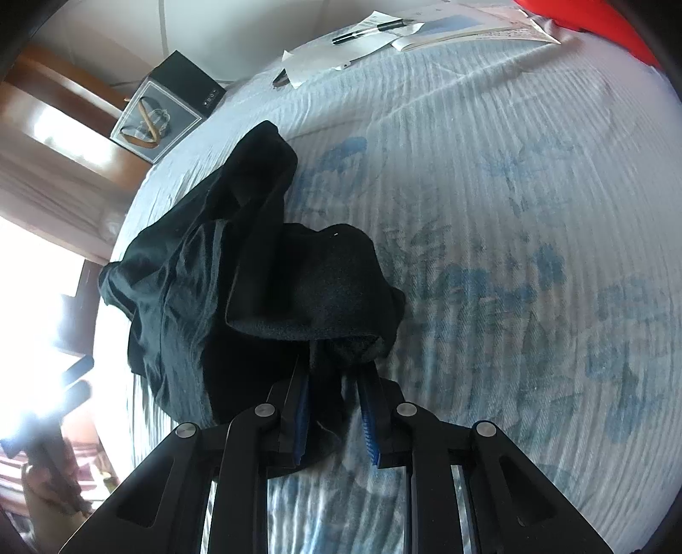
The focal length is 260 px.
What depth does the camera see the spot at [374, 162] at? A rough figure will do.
~15 centimeters
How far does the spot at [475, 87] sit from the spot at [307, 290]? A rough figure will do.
~19 centimeters
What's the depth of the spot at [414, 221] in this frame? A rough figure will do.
~13 centimeters
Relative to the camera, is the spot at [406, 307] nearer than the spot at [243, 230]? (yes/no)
yes
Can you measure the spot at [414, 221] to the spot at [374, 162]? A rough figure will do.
~5 centimeters
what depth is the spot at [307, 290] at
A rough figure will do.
~11 centimeters
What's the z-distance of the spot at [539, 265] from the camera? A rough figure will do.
~9 centimeters
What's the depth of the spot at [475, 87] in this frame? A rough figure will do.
~13 centimeters
